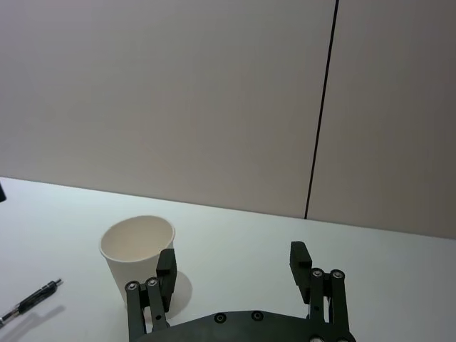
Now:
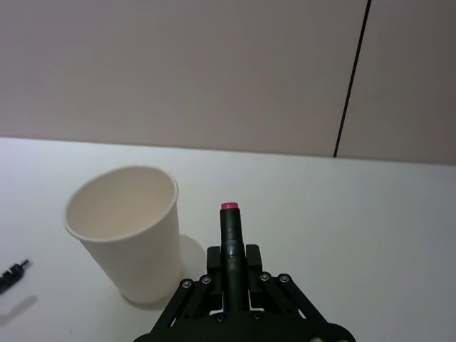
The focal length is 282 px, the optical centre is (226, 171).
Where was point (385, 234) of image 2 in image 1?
hidden
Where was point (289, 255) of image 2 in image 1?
hidden
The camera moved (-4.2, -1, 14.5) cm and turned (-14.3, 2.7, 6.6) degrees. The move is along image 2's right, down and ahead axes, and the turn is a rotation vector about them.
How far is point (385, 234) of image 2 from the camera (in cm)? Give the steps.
Match in image 1: hidden, so can't triangulate
Depth by eye ≈ 30.8 cm
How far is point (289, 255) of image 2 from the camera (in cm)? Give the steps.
Match in image 1: hidden, so can't triangulate
Depth by eye ≈ 29.8 cm
